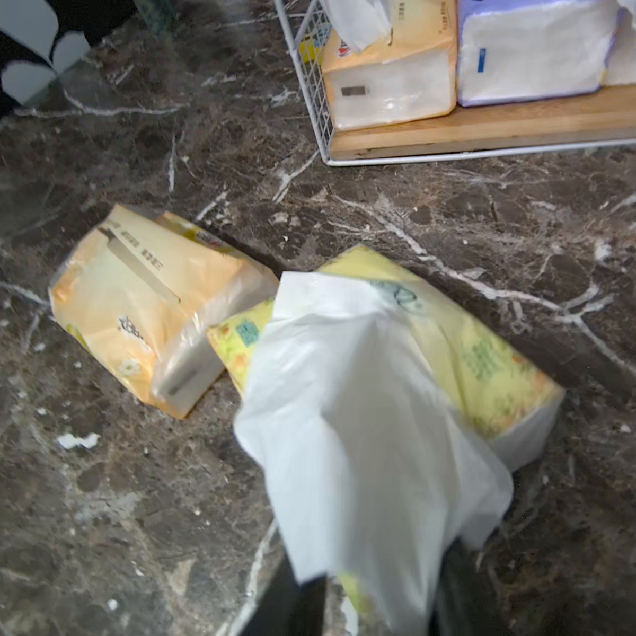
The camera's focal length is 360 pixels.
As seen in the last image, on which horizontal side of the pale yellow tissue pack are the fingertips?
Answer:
Right
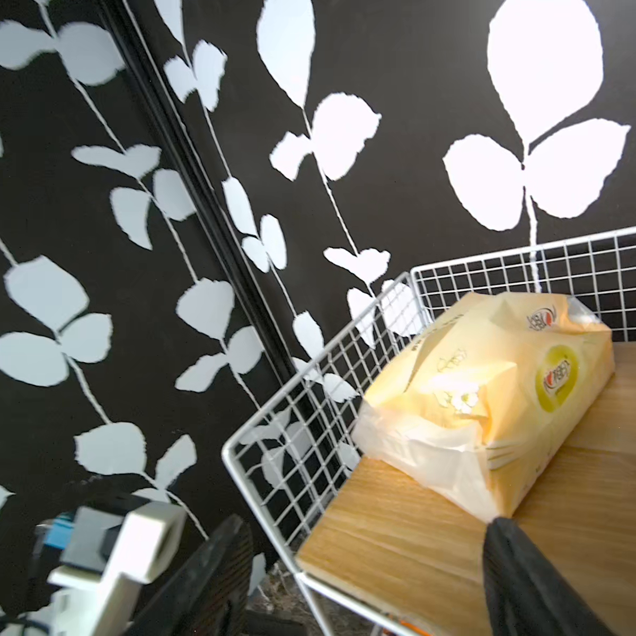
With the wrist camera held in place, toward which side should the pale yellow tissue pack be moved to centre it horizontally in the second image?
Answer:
Left
